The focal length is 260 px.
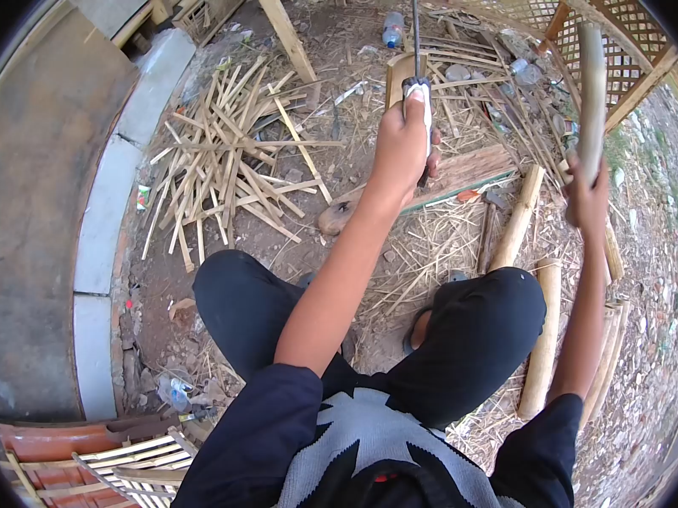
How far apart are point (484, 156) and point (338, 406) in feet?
2.759

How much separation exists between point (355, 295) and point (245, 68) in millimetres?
1195

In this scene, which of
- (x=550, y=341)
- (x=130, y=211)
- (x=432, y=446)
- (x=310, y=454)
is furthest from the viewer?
(x=130, y=211)

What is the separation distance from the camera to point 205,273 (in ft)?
1.070

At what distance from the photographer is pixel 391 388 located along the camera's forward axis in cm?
44.1

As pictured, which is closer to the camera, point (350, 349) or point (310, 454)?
point (310, 454)

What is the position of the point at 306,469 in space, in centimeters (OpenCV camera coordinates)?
(-3.3, 20.9, 18.6)

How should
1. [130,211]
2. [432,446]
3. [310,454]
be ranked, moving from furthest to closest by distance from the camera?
[130,211] > [432,446] > [310,454]

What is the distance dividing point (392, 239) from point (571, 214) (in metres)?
0.526

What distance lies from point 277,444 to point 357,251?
0.202m

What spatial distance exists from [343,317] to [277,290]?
130mm

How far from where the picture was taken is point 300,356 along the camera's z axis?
0.284 m

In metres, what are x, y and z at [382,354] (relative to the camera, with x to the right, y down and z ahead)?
(0.131, 0.301, 0.732)

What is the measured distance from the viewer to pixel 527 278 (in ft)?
0.836

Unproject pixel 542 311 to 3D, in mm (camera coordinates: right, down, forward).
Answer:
(251, 69, 242)

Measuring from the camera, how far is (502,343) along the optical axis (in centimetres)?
24.6

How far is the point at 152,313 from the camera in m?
0.790

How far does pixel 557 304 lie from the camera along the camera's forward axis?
597 millimetres

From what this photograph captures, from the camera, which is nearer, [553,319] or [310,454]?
[310,454]

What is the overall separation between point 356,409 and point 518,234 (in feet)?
2.229

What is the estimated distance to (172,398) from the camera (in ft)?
2.383

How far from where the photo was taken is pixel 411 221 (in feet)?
2.546
